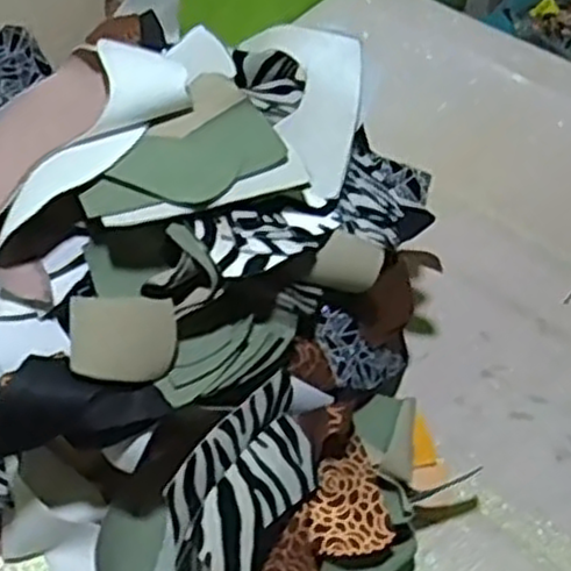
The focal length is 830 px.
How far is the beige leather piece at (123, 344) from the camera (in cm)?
49.8
